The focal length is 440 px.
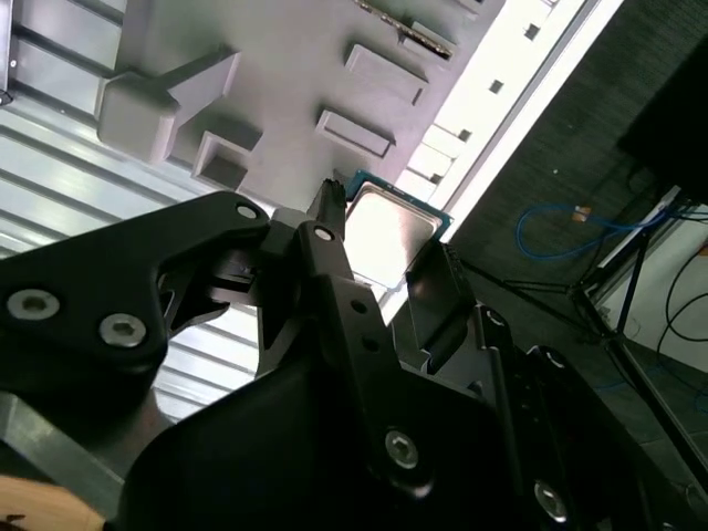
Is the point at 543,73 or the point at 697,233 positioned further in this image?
the point at 697,233

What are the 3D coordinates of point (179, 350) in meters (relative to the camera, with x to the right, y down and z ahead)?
(-0.183, 0.092, 0.459)

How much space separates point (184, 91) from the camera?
219 millimetres

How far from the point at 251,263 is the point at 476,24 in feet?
0.86

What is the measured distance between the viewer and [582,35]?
0.962ft

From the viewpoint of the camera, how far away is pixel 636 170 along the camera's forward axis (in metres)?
1.21

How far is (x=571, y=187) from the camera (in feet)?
4.09

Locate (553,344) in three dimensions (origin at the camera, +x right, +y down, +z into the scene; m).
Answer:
(0.722, 0.294, 1.568)

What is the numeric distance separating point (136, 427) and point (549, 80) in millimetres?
336

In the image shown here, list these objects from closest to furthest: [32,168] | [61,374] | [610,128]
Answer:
[61,374] < [32,168] < [610,128]

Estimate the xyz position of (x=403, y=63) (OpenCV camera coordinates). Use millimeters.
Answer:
(34, -137, 298)

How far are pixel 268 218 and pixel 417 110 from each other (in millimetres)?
238

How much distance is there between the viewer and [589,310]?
1.22 m

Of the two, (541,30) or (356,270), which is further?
(541,30)

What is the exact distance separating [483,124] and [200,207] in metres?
0.28

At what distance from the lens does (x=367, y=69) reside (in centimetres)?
29.3

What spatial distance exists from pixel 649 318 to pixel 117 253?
5.257ft

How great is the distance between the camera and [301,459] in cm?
6.3

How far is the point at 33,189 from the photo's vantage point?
364 mm

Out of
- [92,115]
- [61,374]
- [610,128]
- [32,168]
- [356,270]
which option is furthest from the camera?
[610,128]

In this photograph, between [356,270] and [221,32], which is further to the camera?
[221,32]

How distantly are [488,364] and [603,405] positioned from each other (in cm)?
3.4

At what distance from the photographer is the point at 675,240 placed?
1.19 meters
